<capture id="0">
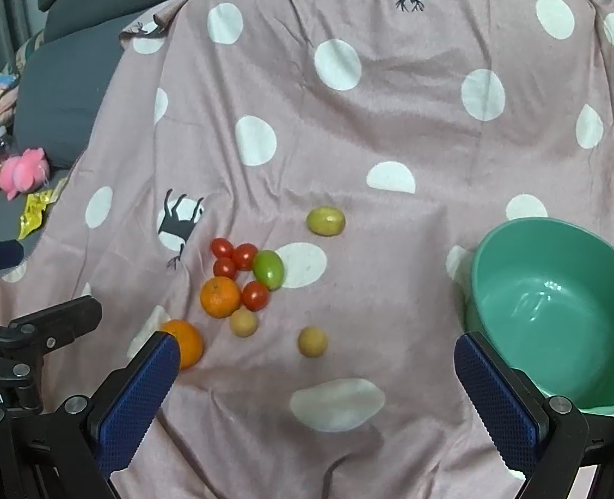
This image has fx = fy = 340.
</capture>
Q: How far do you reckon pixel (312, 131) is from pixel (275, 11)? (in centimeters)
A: ~19.1 cm
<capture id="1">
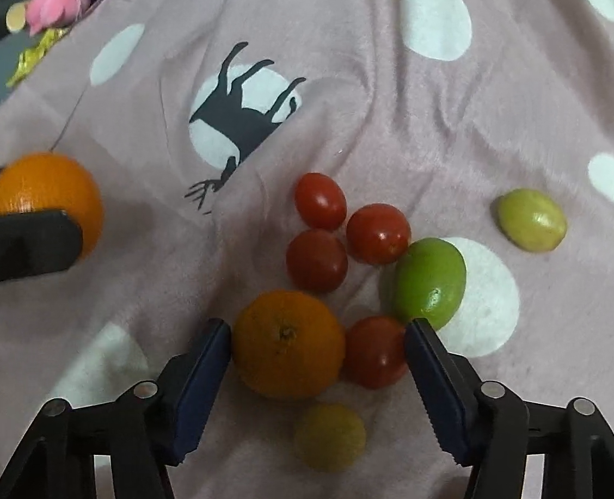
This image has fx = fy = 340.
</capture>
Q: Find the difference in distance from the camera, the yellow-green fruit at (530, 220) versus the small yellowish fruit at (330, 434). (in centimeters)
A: ~5.7 cm
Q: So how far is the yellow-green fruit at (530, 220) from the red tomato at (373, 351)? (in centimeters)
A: ~12.3 cm
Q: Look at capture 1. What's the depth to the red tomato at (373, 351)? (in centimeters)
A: ~11.8 cm
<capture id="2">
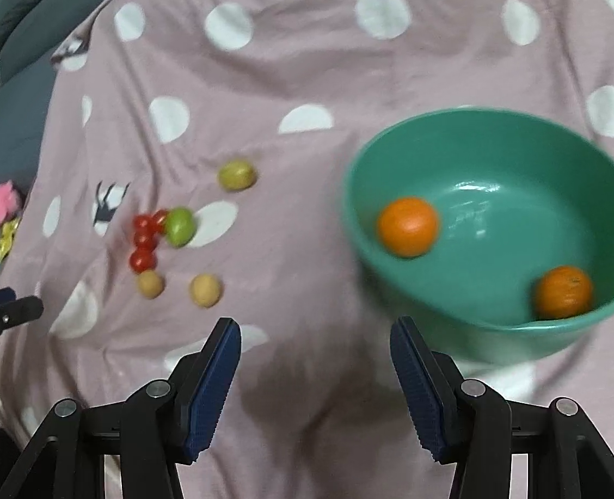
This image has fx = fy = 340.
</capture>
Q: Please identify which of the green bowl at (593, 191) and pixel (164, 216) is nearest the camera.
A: the green bowl at (593, 191)
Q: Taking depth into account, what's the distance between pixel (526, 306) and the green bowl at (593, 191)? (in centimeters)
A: ~10.9 cm
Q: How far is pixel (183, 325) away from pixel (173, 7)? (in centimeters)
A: ~43.5 cm
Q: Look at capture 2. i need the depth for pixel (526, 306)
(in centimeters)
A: ~19.3 cm
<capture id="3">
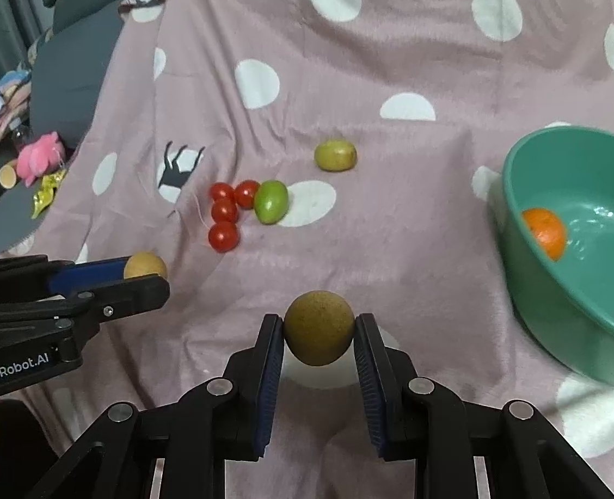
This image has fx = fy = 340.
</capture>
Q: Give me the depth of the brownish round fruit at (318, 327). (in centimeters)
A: ~11.1 cm
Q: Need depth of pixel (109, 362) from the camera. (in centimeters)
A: ~19.6 cm
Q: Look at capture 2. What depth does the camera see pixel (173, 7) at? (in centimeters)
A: ~36.6 cm
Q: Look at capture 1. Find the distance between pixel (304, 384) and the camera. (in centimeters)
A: ~10.8 cm
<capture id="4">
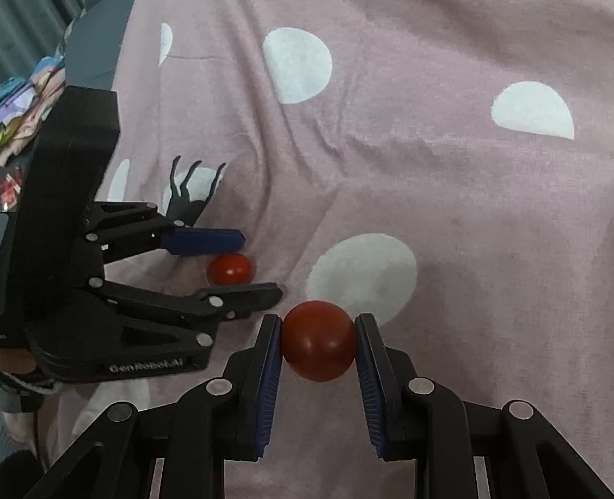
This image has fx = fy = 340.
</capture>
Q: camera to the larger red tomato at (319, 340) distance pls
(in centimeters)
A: ~10.9 cm
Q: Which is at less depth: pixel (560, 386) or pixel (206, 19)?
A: pixel (560, 386)
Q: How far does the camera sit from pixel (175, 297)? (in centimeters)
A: ~15.4 cm
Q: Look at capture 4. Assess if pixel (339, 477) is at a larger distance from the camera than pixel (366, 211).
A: no
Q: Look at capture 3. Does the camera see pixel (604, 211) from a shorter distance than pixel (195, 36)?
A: yes
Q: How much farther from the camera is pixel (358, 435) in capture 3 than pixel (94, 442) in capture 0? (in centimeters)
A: 9.8 cm
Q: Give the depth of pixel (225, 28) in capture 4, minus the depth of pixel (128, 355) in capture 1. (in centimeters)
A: 16.0 cm
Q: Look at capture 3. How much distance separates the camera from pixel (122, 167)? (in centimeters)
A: ~42.0 cm
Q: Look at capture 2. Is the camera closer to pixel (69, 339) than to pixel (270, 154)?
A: yes
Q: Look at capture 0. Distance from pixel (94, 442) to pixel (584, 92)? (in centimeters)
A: ~60.5 cm
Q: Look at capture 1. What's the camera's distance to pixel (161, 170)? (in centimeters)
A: ~18.7 cm
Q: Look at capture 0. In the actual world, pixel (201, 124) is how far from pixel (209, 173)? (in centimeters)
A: ~7.7 cm
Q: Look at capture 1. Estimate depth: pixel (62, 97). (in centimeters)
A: ~22.8 cm
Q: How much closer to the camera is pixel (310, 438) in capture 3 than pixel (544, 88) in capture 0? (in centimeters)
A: 17.8 cm
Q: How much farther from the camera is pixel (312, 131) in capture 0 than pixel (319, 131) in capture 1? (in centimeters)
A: 28.8 cm
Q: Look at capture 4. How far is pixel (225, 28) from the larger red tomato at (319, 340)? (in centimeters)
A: ~30.2 cm
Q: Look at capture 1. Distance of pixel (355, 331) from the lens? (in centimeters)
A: ~12.6 cm
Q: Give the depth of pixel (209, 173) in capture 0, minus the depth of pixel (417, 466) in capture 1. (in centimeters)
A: 32.0 cm
